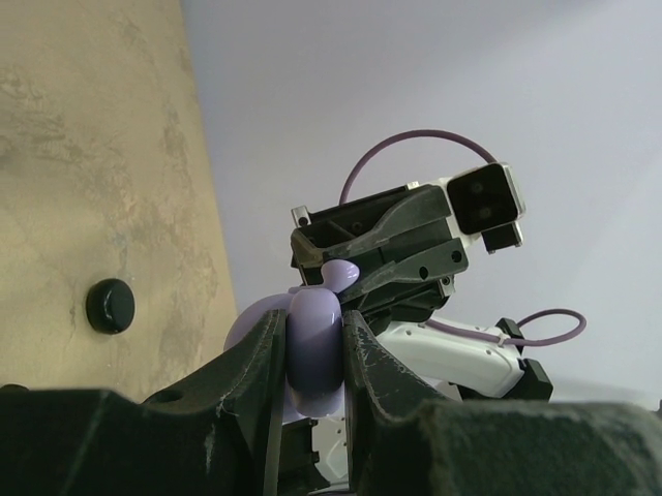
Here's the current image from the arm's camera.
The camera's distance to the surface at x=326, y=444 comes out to 19.7 in.
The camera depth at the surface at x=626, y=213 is 31.2 in.
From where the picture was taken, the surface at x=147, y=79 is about 20.3 in away.
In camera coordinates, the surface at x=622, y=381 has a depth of 32.9 in.
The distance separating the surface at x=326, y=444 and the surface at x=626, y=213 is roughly 28.8 in.
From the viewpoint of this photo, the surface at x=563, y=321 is 32.8 in away.
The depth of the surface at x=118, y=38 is 17.9 in.
